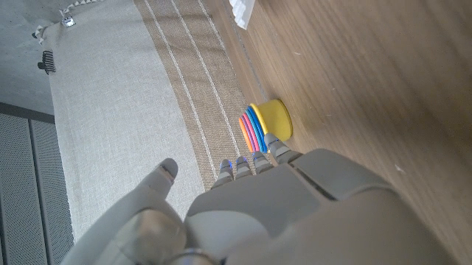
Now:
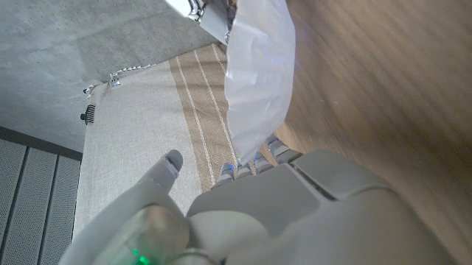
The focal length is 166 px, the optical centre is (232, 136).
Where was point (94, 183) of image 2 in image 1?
[74, 133]
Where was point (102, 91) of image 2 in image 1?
[55, 34]
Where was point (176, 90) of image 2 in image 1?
[144, 25]
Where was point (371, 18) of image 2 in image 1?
out of view
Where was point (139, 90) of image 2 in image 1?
[101, 29]
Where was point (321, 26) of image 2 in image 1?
out of view
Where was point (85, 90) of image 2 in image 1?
[34, 34]
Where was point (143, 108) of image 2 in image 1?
[110, 50]
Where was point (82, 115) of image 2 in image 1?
[39, 64]
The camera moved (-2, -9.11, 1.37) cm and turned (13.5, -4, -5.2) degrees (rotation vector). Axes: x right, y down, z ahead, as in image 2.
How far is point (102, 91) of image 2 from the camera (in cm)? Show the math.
Same point in image 1: (55, 34)
Lens distortion: small, but non-square pixels can throw off triangulation
Estimated depth ≈ 98.7 cm
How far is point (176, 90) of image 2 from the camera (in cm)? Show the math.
Same point in image 1: (144, 25)
Lens distortion: small, but non-square pixels can throw off triangulation
Estimated depth ≈ 89.8 cm
